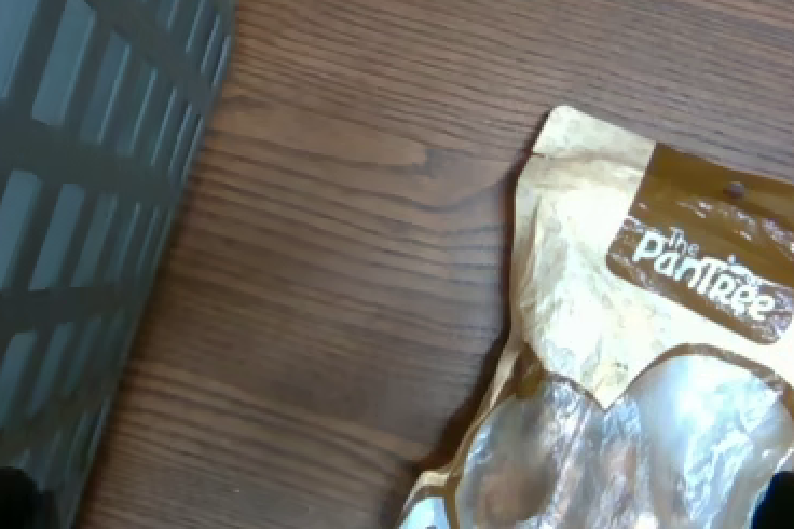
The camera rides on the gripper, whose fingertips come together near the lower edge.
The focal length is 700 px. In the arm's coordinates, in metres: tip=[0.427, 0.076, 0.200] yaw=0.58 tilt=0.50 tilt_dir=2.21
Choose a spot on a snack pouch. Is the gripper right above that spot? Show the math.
Snack pouch: at (661, 437)
Going straight down, the gripper lands at: (392, 364)
Error right in the image ≈ 0.101 m
Error up in the image ≈ -0.022 m
Image right, in the arm's axes = (cos(yaw), sin(yaw)) = (cos(0.58), sin(0.58)) = (0.836, 0.548)
Image up, in the arm's axes = (-sin(yaw), cos(yaw)) = (-0.548, 0.836)
Move = error right * image right + error up * image up = 0.101 * (0.836, 0.548) + (-0.022) * (-0.548, 0.836) = (0.096, 0.037) m
New position = tip + move = (0.427, 0.076) + (0.096, 0.037) = (0.523, 0.113) m
Distance to move = sqrt(0.096^2 + 0.037^2) = 0.103 m
Lined up (within 0.02 m)? 0.103 >= 0.02, so no
